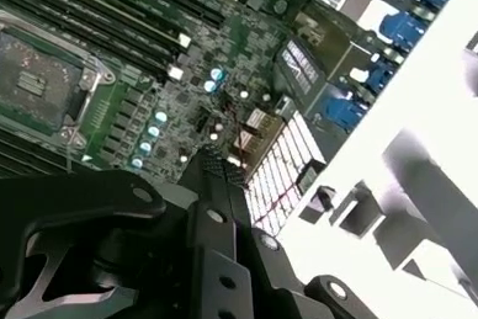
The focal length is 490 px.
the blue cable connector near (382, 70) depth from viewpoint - 22.0 centimetres
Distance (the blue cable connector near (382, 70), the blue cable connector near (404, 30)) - 2.1 centimetres
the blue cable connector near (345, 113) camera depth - 22.3 centimetres
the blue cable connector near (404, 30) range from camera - 20.3 centimetres
